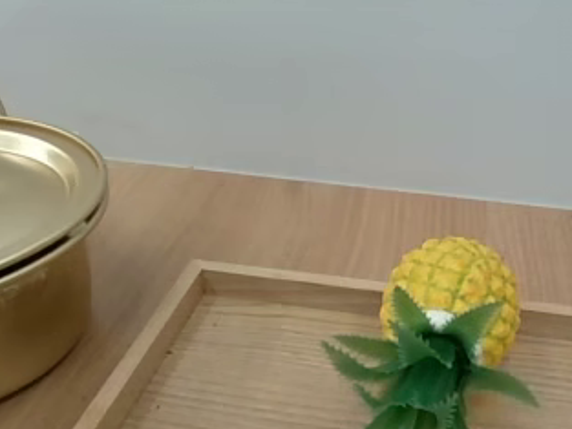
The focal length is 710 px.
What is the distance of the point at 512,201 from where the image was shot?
1.543 feet

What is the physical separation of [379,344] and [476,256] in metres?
0.060

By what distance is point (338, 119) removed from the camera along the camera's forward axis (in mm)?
477

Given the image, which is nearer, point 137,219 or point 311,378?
point 311,378

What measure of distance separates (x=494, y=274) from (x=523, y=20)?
0.199 meters

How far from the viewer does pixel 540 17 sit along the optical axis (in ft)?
1.353

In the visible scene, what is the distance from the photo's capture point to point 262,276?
355 mm

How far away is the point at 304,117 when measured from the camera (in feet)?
1.583

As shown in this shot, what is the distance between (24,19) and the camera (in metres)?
0.501

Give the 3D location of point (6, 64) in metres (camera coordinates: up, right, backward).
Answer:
(0.097, -0.182, -0.521)

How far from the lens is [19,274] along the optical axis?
281 millimetres

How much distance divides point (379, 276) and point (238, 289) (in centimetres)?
8.2

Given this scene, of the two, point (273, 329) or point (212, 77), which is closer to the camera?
point (273, 329)

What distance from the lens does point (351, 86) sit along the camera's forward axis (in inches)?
18.25

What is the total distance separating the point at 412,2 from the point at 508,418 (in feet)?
0.844

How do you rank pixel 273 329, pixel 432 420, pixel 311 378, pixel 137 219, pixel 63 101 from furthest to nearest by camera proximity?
pixel 63 101 → pixel 137 219 → pixel 273 329 → pixel 311 378 → pixel 432 420

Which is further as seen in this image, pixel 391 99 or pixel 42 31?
pixel 42 31

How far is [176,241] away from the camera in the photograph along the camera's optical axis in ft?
1.423

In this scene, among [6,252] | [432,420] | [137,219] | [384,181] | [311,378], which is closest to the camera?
[432,420]

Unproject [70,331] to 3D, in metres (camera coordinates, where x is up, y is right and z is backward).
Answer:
(-0.054, -0.096, -0.335)

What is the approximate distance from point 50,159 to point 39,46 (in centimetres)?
16.7

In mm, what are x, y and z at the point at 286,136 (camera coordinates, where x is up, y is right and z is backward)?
(51, 2, -492)

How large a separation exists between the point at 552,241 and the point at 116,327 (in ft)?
0.852
